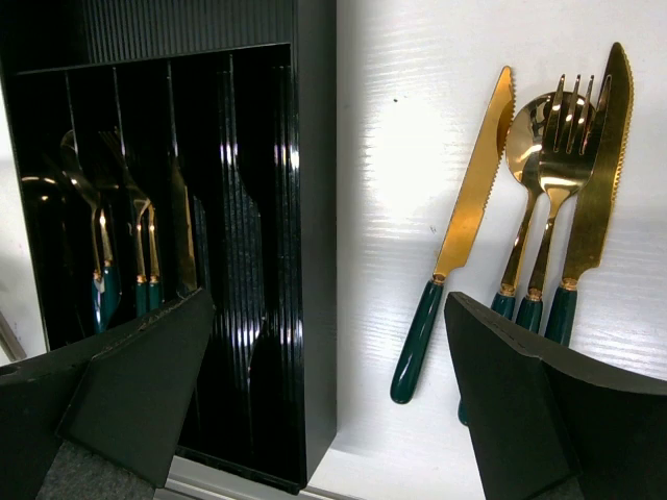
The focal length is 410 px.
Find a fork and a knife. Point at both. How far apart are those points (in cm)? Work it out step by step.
Fork: at (568, 151), depth ≈ 19.3 cm
Knife: at (483, 167), depth ≈ 21.4 cm
Gap across the image ≈ 3.4 cm
Depth gap = 21.4 - 19.3 = 2.1 cm
Total distance = sqrt(gap across the image^2 + depth gap^2) = sqrt(3.4^2 + 2.1^2) = 4.0 cm
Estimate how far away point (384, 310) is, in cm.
25.2
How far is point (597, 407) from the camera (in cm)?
6.0
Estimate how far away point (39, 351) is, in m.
0.39
